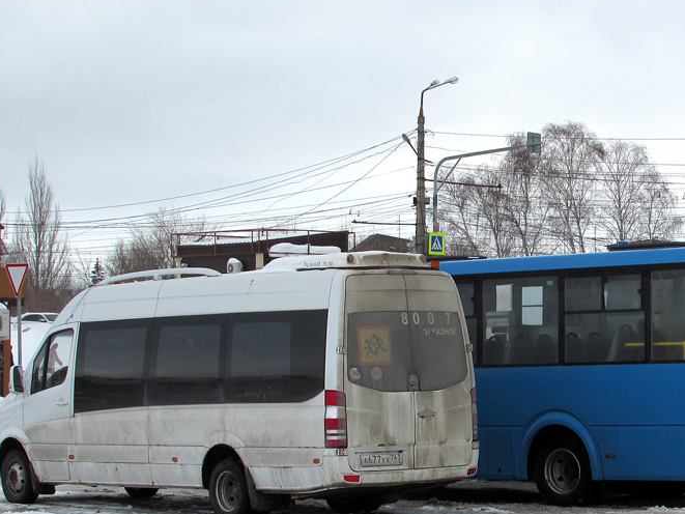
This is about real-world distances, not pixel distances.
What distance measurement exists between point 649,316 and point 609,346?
616mm

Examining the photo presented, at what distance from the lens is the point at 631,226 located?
68510mm

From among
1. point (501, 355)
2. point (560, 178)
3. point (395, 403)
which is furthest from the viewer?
point (560, 178)

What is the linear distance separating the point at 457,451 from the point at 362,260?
2.14 metres

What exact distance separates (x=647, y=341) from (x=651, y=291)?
532 millimetres

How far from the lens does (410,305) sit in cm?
1269

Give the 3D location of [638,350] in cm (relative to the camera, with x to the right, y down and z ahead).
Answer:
(317, 100, 1334)

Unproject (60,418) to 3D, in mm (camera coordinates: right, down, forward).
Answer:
(-3232, 1863, 14948)

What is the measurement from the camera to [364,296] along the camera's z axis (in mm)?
12399

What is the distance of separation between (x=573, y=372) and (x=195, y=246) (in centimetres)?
4807

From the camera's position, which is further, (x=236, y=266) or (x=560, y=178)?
(x=560, y=178)

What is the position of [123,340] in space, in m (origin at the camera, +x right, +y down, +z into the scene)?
(-2.41, 0.93, 14.36)

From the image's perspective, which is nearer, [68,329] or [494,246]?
[68,329]

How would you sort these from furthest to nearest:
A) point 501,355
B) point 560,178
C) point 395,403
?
point 560,178, point 501,355, point 395,403

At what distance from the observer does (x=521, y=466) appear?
1433 centimetres

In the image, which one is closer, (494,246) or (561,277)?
(561,277)

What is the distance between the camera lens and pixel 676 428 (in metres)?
12.9

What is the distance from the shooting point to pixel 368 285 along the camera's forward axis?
40.9ft

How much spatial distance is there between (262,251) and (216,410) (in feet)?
153

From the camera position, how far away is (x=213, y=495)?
13074mm

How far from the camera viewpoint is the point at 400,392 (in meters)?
12.3

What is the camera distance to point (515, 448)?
47.2 ft

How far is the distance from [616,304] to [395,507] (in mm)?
3378
